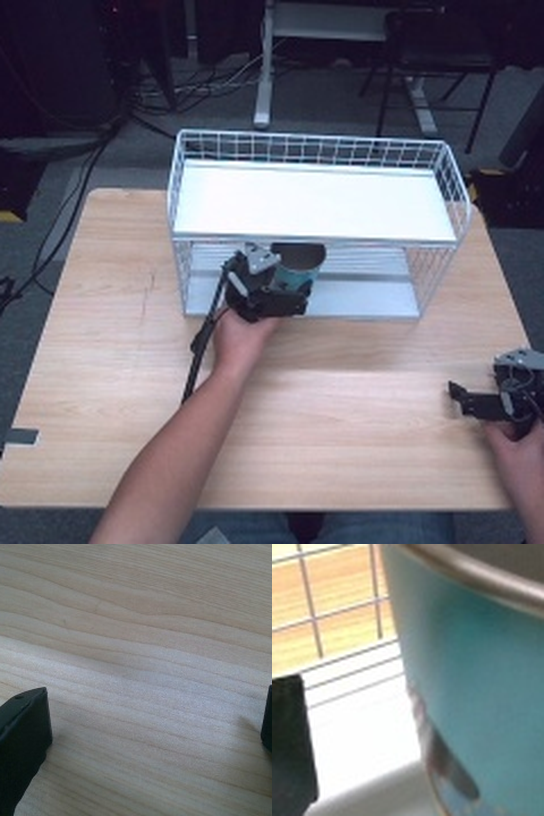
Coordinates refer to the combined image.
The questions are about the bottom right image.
Looking at this photo, what's the depth of the spot at (358,686) in centimetres? Digits only.
22.3
Depth of the spot at (361,560) from the viewer in centimetres? Digits only.
31.9
Give me the range from the camera to the spot at (369,686). Use centimetres. Digits only.
22.3
Along the viewing direction, how far away is the spot at (399,779) in centimetres? Digits only.
18.6
